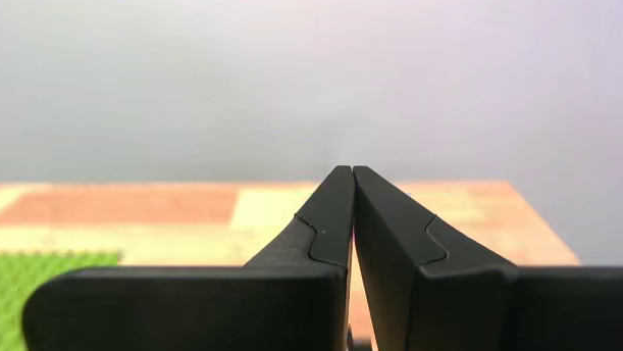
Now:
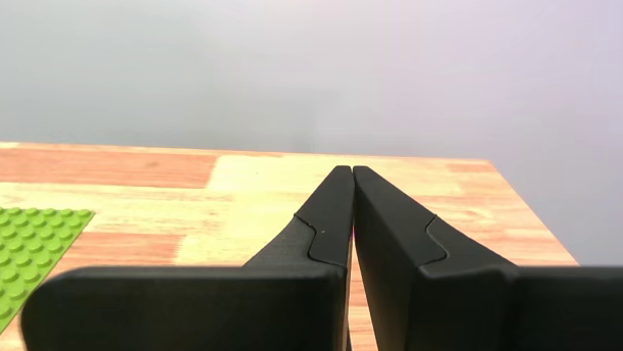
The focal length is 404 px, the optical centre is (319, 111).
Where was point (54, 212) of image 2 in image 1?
[86, 254]
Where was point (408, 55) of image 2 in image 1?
[421, 79]
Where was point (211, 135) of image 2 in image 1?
[231, 167]
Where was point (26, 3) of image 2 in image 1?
[53, 51]
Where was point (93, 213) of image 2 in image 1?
[122, 253]
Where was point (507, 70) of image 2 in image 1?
[522, 88]
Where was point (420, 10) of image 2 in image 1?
[430, 34]
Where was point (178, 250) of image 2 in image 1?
hidden
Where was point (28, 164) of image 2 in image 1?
[59, 207]
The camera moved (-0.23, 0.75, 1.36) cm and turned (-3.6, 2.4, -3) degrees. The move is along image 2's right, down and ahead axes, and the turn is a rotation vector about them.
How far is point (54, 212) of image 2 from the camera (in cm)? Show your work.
In image 1: (86, 254)
Lens distortion: small
Without the rotation = (86, 254) rotated by (3.6, -2.4, 3) degrees = (61, 216)
Shift in x = 61 - 54 = 7 px, too small to triangulate
Depth by eye ~ 39.1 cm
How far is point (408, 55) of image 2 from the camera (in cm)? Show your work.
In image 1: (421, 79)
Lens distortion: small
Without the rotation = (421, 79) rotated by (3.6, -2.4, 3) degrees = (406, 59)
Shift in y = 59 - 55 = 4 px, too small to triangulate
Depth by eye ~ 102.4 cm
